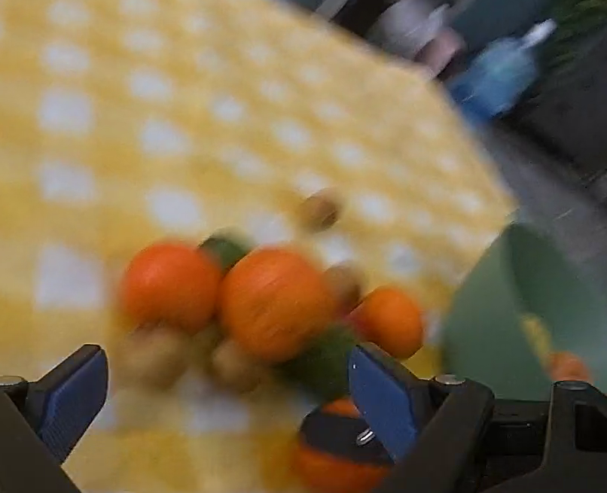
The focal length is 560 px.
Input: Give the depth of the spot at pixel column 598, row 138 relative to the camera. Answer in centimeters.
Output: 318.4
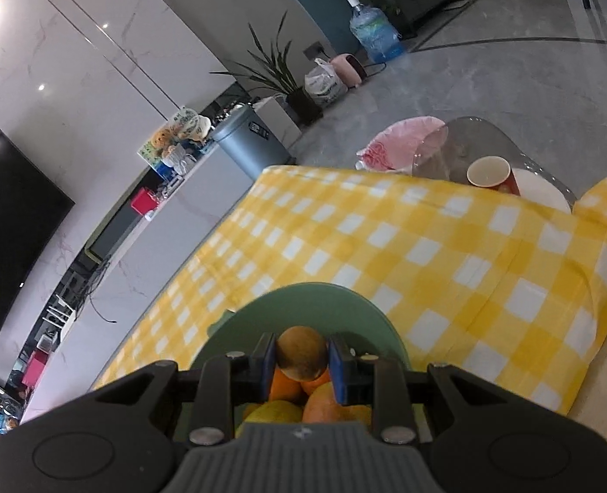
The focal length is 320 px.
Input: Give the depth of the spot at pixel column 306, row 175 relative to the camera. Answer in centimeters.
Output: 53.8
